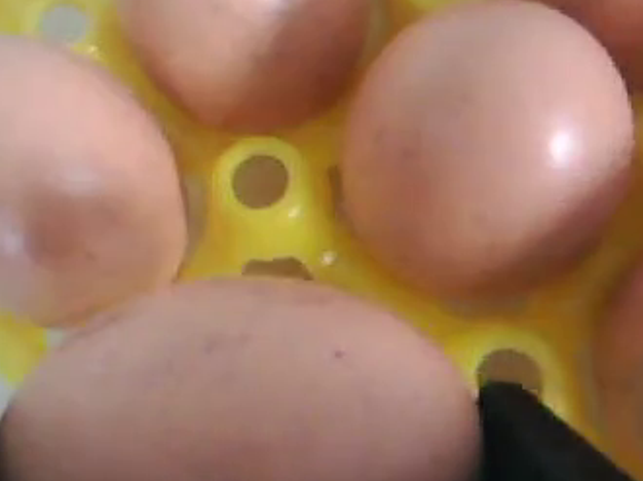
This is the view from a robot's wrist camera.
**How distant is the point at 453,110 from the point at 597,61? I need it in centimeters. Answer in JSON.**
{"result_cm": 2}

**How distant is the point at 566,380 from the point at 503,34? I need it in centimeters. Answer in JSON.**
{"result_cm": 5}

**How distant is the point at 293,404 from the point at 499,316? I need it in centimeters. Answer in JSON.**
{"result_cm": 6}

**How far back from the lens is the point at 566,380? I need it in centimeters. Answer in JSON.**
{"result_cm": 14}

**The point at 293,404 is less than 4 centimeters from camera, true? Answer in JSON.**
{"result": false}

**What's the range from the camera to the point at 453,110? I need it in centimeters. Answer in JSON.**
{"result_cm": 13}

